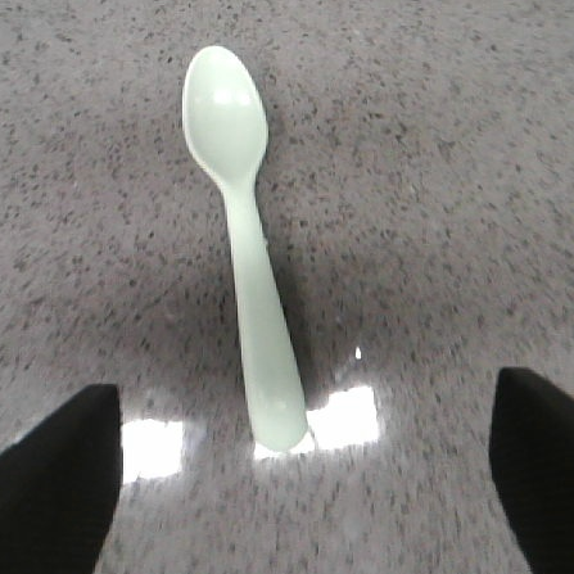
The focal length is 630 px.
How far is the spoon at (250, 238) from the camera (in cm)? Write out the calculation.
Actual size ~ 15.6 cm
Opposite edges: (207, 48), (297, 442)
Size in pixels = sqrt((297 - 207)**2 + (442 - 48)**2) = 404 px
Distance = focal length * actual size / size in pixels = 630 * 15.6 / 404 = 24.3 cm
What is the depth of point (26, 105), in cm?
25.0
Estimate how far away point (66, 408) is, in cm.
9.9
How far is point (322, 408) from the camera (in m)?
0.251
